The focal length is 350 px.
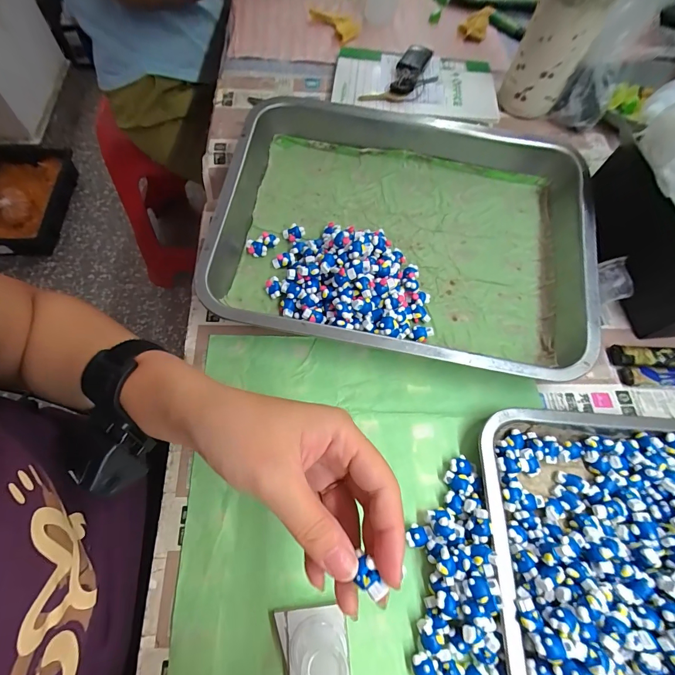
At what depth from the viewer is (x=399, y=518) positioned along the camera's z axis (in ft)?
0.538

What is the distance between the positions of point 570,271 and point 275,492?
33.4 centimetres

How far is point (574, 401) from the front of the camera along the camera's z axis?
13.29 inches

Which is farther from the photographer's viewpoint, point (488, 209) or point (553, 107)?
point (553, 107)

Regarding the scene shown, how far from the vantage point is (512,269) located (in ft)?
1.271

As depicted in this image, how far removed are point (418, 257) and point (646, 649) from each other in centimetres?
34.1

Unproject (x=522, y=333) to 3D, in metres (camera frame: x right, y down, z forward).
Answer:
(0.177, -0.002, 0.361)

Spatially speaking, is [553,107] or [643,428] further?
[553,107]

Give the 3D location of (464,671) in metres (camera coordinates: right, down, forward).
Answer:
(0.082, 0.220, 0.225)

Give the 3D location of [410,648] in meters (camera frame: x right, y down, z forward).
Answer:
(0.049, 0.215, 0.234)

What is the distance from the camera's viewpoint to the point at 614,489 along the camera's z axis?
29.1 centimetres

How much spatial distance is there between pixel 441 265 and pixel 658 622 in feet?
1.033

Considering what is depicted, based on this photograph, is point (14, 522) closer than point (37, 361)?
Yes

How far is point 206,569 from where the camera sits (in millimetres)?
237

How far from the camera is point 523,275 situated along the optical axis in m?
0.386

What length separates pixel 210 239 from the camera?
12.65 inches

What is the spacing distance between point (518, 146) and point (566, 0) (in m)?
0.124

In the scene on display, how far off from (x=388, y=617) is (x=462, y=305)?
0.905ft

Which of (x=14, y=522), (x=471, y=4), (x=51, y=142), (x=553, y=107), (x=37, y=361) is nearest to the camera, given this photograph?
(x=14, y=522)

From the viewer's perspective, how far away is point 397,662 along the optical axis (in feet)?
0.753

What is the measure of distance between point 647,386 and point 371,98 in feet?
1.405

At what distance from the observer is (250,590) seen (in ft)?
0.776

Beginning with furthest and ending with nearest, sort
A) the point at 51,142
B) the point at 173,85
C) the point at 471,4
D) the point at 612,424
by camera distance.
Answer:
1. the point at 51,142
2. the point at 173,85
3. the point at 471,4
4. the point at 612,424
